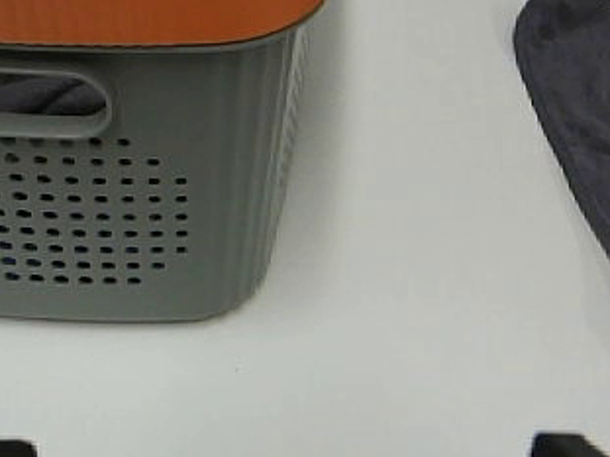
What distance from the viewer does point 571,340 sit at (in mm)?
458

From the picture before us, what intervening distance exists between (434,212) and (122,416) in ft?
0.650

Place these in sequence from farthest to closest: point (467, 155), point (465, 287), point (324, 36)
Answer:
point (324, 36), point (467, 155), point (465, 287)

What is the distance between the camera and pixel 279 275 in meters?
0.471

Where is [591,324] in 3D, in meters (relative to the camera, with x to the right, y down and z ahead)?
(0.136, 0.046, 0.466)

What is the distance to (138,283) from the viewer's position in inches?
16.21

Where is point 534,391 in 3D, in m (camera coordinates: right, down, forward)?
(0.103, 0.073, 0.436)

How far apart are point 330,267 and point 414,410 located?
0.289 ft

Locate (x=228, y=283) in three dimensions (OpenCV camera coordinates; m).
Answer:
(-0.034, 0.024, 0.428)

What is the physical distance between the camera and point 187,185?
1.201ft

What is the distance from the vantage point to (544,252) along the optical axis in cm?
49.6

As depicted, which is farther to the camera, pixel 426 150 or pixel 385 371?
pixel 426 150

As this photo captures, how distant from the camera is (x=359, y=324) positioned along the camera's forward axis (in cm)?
45.3

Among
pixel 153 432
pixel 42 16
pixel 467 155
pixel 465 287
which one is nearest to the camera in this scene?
pixel 42 16

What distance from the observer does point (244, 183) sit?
377mm

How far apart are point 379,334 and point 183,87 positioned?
0.174 meters

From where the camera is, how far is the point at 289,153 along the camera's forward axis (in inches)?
20.13

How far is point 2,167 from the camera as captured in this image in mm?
354

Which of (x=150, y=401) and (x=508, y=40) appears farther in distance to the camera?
(x=508, y=40)

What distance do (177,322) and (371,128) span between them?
0.176 m

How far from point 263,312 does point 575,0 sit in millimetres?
322

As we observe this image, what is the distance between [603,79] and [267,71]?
1.065ft

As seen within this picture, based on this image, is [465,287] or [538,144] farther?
[538,144]
